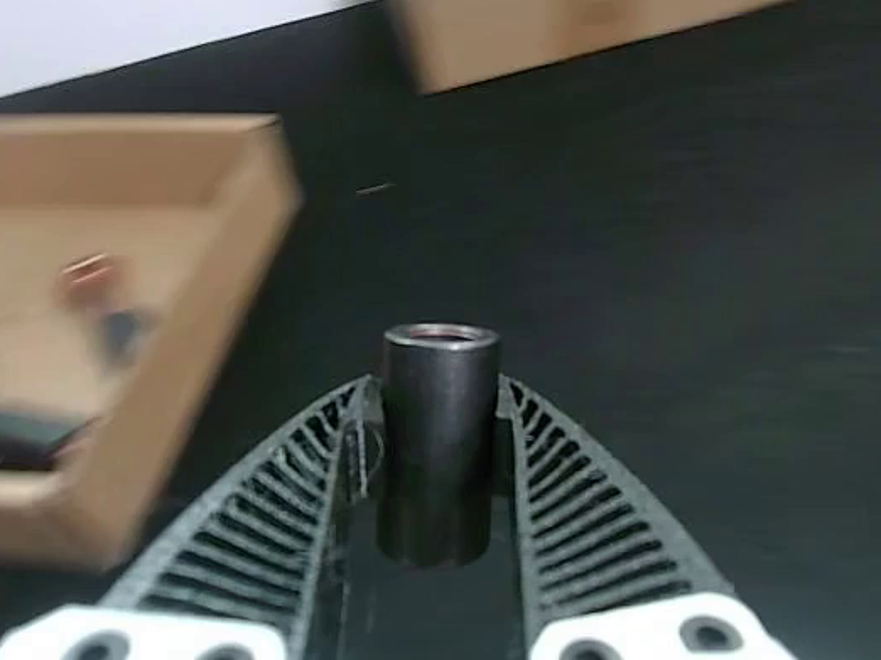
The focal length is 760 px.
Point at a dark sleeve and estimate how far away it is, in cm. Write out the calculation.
Pixel: (437, 443)
Opposite edges: (383, 444), (495, 447)
Size in the image = √((495 − 383)² + (447 − 444)²) = 112 px
True size ≈ 1.9 cm
Depth = focal length × true size / size in the image = 760 × 1.9 / 112 = 12.9 cm
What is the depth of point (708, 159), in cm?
30.8
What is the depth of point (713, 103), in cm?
33.3
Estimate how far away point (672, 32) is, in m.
0.377
